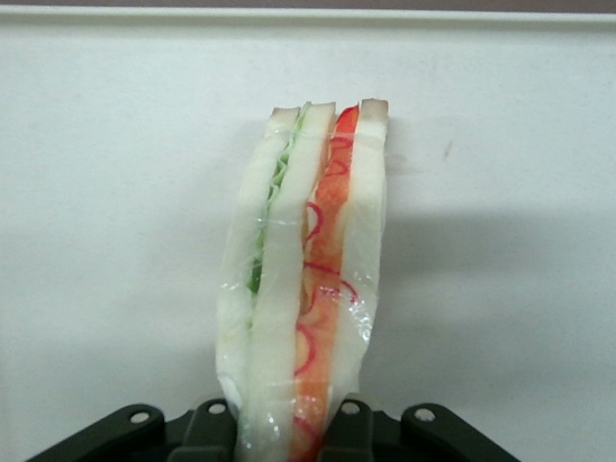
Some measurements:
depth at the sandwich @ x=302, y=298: 120 mm
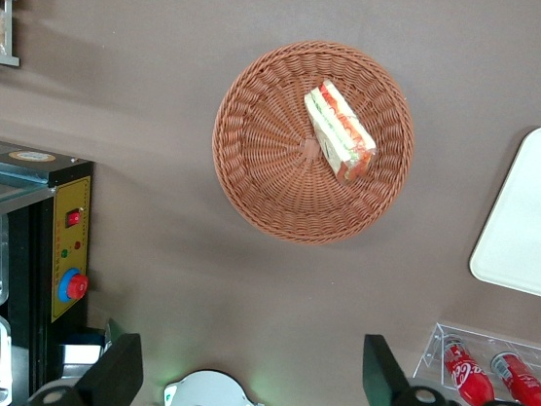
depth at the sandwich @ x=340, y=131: 499 mm
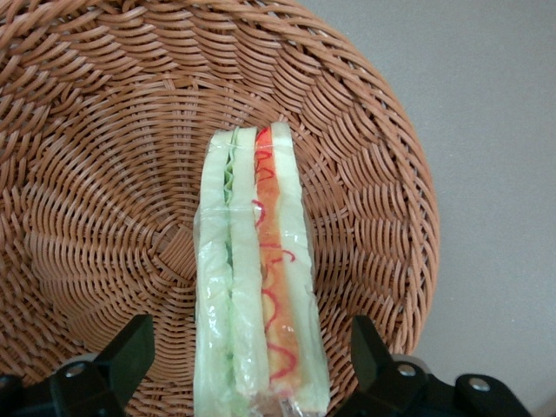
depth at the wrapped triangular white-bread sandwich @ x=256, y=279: 138 mm
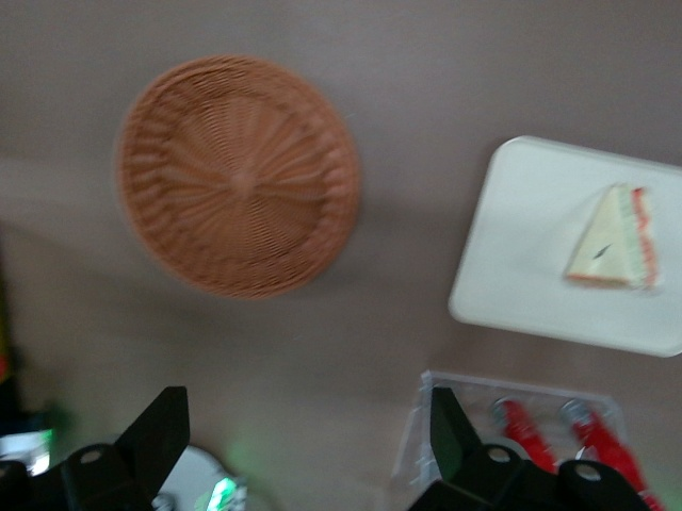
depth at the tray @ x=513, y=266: 584 mm
